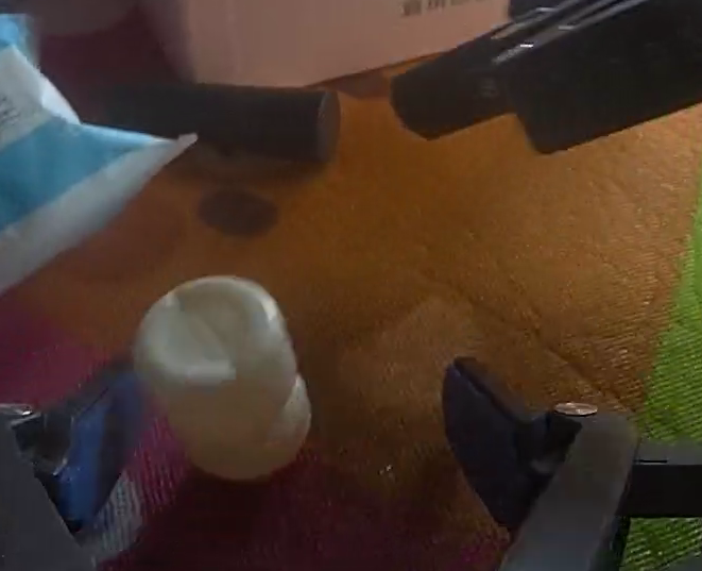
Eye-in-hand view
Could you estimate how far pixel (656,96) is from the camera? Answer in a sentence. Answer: It's 11.6 cm away.
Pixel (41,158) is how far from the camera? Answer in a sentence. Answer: It's roughly 17.4 cm from the lens.
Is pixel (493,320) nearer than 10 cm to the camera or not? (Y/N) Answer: N
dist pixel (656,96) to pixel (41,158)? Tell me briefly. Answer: Straight line: 13.4 cm.
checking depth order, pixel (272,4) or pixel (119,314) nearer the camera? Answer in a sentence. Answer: Pixel (119,314) is closer.
